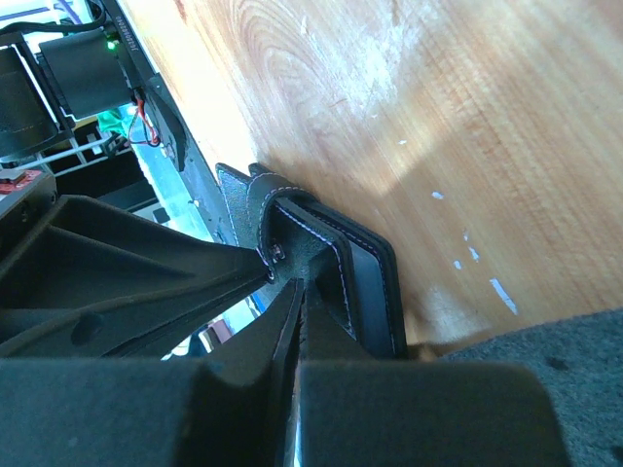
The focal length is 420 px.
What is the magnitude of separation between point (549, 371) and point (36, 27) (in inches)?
16.31

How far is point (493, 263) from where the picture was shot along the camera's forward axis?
0.089 metres

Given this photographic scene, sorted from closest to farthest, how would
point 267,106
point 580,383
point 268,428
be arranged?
point 268,428
point 580,383
point 267,106

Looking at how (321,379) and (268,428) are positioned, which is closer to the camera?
(321,379)

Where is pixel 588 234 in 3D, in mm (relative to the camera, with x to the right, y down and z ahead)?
(45, 0, 67)

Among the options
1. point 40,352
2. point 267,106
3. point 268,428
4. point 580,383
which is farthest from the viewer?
point 267,106

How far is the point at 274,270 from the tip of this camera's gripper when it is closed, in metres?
0.024

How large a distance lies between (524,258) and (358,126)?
5.4 centimetres

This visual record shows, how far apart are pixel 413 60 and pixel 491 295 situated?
5.4cm

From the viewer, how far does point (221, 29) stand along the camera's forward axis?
0.552 feet

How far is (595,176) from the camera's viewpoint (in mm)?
62

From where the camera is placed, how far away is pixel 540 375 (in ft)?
0.282

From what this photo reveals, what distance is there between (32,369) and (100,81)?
0.368 m

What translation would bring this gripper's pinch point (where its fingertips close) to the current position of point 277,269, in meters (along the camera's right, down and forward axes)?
(-0.010, -0.004, 0.017)

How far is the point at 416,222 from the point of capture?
0.108 metres

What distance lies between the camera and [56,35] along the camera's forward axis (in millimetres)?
346

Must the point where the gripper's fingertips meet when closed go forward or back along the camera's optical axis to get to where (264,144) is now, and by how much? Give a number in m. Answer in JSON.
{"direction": "forward", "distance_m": 0.034}

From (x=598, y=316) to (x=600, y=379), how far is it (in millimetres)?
14

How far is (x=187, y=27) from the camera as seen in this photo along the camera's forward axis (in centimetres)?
20.7

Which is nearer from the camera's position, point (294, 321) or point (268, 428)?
point (268, 428)

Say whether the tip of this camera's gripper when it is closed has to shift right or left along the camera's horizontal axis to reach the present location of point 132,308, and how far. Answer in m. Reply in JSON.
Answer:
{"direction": "left", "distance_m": 0.049}

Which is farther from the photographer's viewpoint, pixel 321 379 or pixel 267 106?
pixel 267 106

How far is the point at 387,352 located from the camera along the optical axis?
0.423 ft

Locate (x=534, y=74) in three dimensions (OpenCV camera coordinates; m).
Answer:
(0.034, -0.024, 0.063)

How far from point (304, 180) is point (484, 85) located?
96 millimetres

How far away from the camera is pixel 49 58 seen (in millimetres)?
322

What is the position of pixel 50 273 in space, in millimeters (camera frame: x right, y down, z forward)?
(-82, 13, 133)
